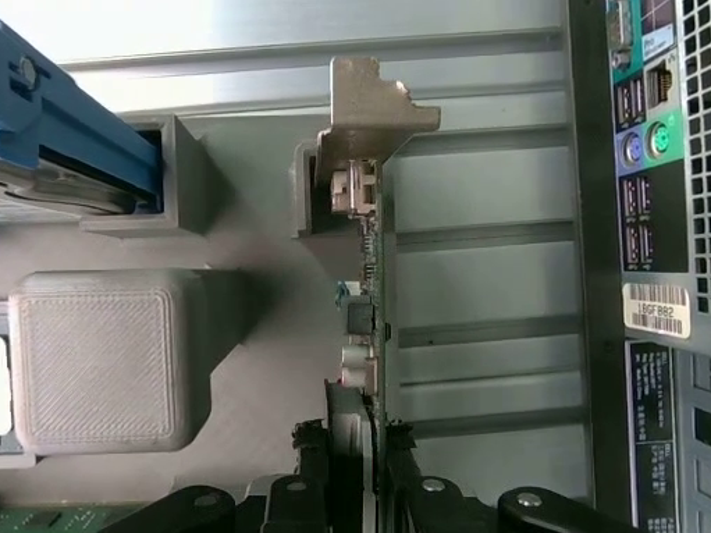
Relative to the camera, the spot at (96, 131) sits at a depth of 13cm.
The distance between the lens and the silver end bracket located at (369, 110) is 10cm.
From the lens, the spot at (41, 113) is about 10cm away.
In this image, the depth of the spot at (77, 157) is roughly 12cm.
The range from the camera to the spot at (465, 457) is 23cm.
